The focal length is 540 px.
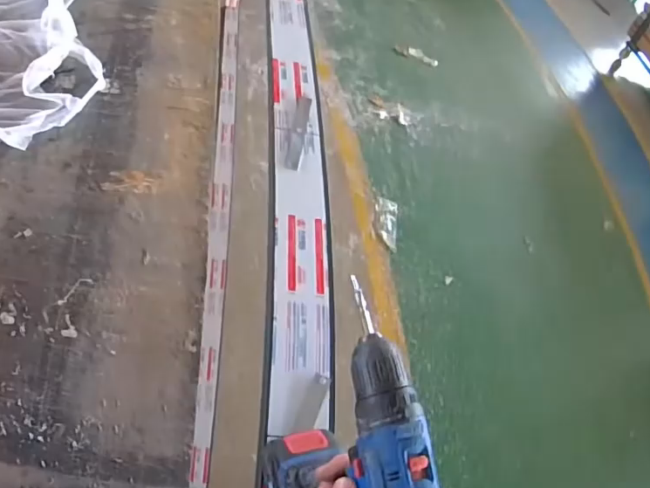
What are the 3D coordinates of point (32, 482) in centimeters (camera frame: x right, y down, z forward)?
(-39.8, 36.0, 63.8)

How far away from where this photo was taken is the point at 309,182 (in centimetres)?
73.7

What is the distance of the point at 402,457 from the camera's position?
34.0cm

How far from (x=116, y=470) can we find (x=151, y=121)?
0.69 m

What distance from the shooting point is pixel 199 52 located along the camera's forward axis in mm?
1212

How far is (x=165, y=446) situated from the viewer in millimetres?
737

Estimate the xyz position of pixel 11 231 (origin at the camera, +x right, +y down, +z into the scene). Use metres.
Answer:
(-0.538, -0.018, 0.811)

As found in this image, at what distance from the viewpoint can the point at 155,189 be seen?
0.96 metres

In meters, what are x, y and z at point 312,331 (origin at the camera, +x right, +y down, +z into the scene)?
(-0.013, 0.101, 0.621)

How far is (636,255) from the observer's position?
3.61 m

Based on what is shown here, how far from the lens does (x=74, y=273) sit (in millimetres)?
821

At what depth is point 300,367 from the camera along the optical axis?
59.4 cm

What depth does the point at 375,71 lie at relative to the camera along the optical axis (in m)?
2.99

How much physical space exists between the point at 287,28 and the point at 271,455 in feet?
2.43
